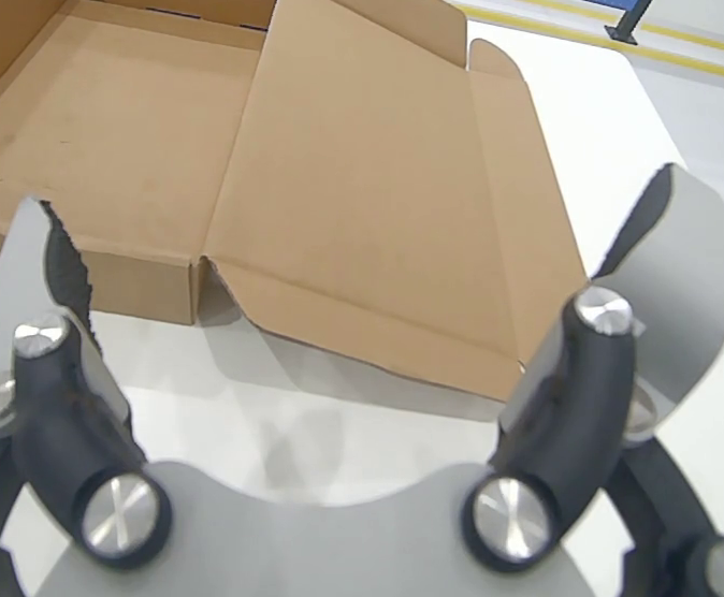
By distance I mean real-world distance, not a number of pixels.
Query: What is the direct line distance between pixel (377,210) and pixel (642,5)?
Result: 262.8 cm
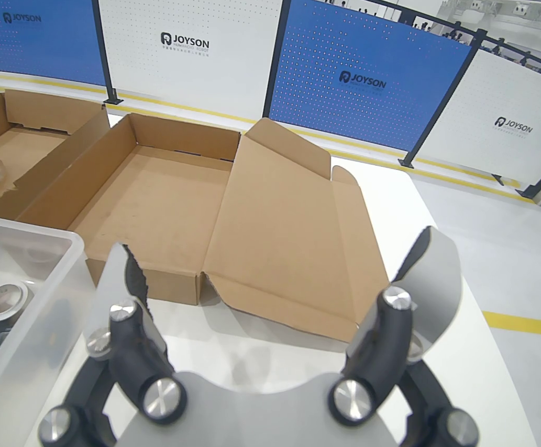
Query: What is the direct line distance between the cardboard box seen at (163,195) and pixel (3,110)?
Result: 38.9 cm
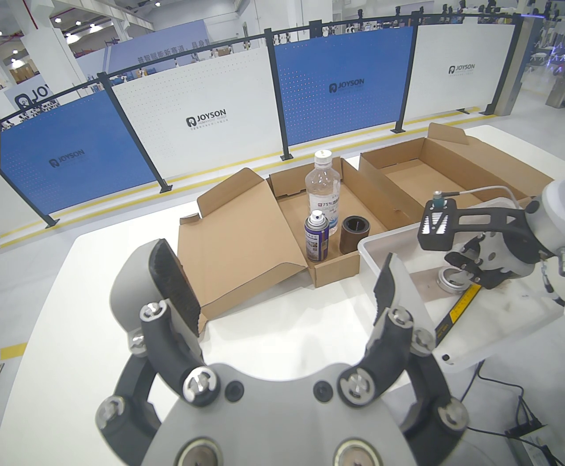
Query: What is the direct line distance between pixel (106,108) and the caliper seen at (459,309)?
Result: 282.8 cm
